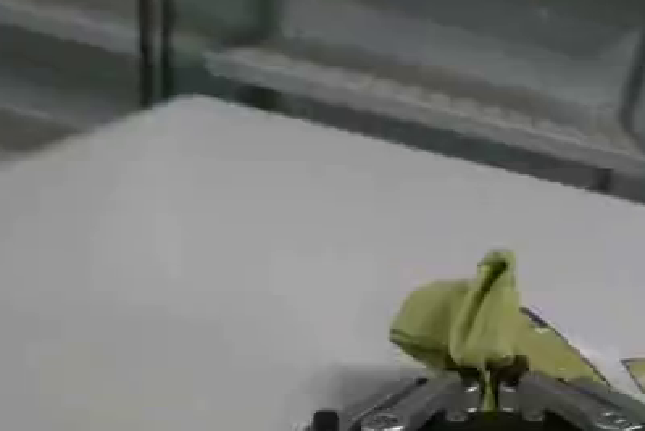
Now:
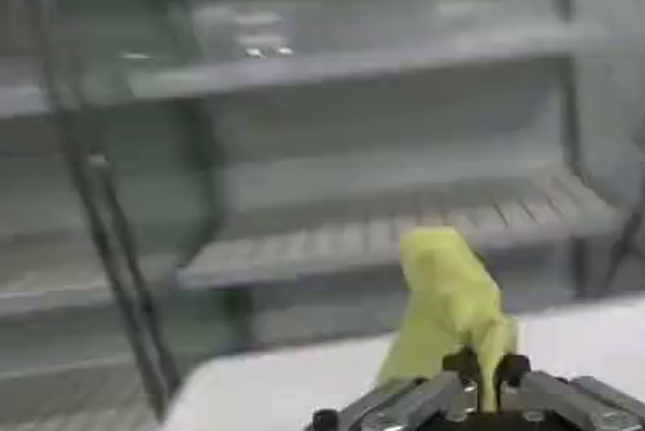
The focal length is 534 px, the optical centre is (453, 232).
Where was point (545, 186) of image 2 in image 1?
[589, 122]
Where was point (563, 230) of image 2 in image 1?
[590, 155]
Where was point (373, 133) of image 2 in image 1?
[442, 6]
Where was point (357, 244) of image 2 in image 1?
[389, 94]
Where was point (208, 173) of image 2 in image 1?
out of view
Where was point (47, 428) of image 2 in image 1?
hidden
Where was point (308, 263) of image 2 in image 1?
[332, 92]
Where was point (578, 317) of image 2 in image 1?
[569, 191]
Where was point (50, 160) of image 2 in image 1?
out of view
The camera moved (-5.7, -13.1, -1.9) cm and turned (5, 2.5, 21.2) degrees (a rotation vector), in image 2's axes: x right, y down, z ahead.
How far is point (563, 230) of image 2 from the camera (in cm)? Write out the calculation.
Same point in image 1: (590, 155)
Lens distortion: small
Without the rotation = (590, 155) rotated by (-5, -2.5, -21.2) degrees = (537, 163)
Shift in y = 163 − 230 = -67 px
Pixels from centre = 163 − 232 = -69 px
Depth = (focal length × move down − pixels from centre × move ahead) / shift = (534 × (-13.1) − (-69) × (-1.9)) / (-67) = (-6995.4 − 131.1) / (-67) = -7126.5 / (-67) = 106.4 cm
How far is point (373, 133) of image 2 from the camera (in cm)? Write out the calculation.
Same point in image 1: (442, 6)
Lens distortion: small
Without the rotation = (442, 6) rotated by (-5, -2.5, -21.2) degrees = (349, 80)
Shift in y = 80 − 133 = -53 px
Pixels from centre = 80 − 232 = -152 px
Depth = (focal length × move down − pixels from centre × move ahead) / shift = (534 × (-13.1) − (-152) × (-1.9)) / (-53) = (-6995.4 − 288.8) / (-53) = -7284.2 / (-53) = 137.4 cm
